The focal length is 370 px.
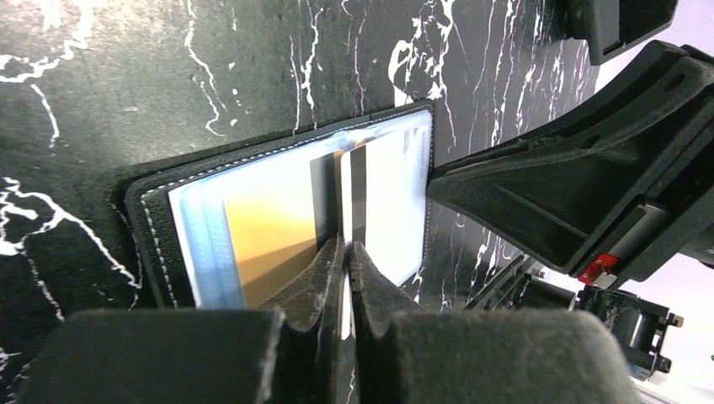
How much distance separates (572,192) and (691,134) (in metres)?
0.047

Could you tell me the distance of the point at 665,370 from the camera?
340 millimetres

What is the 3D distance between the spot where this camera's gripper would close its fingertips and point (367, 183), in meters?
0.031

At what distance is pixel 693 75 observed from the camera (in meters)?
0.127

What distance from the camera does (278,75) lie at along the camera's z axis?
12.2 centimetres

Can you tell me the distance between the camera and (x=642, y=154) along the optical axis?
0.147 m

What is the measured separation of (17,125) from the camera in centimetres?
7.6

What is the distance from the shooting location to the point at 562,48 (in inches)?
14.54

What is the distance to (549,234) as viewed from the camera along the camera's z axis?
0.602 feet

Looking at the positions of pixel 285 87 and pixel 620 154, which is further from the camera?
pixel 620 154

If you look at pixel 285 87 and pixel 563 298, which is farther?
pixel 563 298

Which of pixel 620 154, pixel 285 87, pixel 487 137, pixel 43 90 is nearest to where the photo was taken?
pixel 43 90

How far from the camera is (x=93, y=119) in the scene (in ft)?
0.282

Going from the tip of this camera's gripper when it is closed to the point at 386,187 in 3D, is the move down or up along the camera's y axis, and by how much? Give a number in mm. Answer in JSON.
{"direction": "up", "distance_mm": 26}

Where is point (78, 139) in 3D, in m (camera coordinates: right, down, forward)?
(-0.064, -0.016, 0.085)

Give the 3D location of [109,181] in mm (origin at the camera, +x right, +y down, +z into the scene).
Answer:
(-61, -6, 92)

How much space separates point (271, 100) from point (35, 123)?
0.063 m

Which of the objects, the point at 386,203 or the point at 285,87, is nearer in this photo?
the point at 285,87

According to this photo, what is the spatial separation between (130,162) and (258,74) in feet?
0.153

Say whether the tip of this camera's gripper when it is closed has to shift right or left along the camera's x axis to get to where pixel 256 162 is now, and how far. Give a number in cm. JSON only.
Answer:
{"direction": "left", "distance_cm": 2.8}

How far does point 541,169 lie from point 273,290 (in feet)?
0.438

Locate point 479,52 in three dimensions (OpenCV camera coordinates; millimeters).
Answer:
(82, -97, 230)

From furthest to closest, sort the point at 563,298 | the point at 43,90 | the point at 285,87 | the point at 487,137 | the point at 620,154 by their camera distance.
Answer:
the point at 563,298 > the point at 487,137 > the point at 620,154 > the point at 285,87 > the point at 43,90

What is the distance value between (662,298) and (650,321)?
0.321m

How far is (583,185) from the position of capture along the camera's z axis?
165mm

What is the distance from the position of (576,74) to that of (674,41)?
0.205 meters

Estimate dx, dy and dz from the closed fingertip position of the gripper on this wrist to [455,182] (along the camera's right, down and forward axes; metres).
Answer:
(0.059, -0.030, 0.045)
